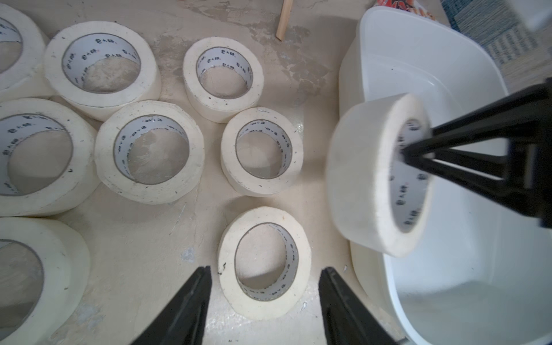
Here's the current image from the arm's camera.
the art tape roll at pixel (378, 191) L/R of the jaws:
Right
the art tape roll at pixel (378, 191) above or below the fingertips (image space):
Above
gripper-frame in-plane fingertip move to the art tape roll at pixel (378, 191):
69 mm to the right; 21 mm up
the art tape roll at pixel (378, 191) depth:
121 mm
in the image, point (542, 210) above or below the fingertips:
Above
